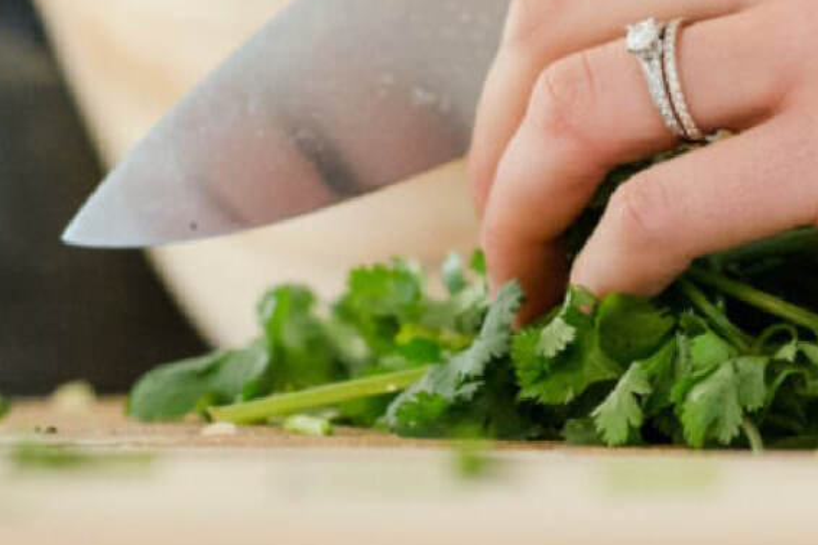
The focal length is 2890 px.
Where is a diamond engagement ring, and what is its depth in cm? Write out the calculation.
Position in the image: (655, 68)
Edge pixels: (639, 20), (677, 138)
Size in the image = √((677 - 639)² + (138 - 20)²) = 124 px
Actual size ≈ 1.8 cm
Depth = focal length × actual size / size in the image = 2890 × 1.8 / 124 = 42.0 cm
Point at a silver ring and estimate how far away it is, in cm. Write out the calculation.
Position in the image: (677, 84)
Edge pixels: (666, 26), (691, 142)
Size in the image = √((691 - 666)² + (142 - 26)²) = 119 px
Actual size ≈ 1.7 cm
Depth = focal length × actual size / size in the image = 2890 × 1.7 / 119 = 41.3 cm
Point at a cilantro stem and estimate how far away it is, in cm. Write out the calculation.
Position in the image: (317, 396)
Edge pixels: (213, 418), (428, 369)
Size in the image = √((428 - 213)² + (418 - 369)²) = 221 px
Actual size ≈ 3.6 cm
Depth = focal length × actual size / size in the image = 2890 × 3.6 / 221 = 47.1 cm
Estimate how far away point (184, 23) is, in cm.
66.7
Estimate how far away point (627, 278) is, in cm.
43.7
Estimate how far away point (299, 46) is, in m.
0.495
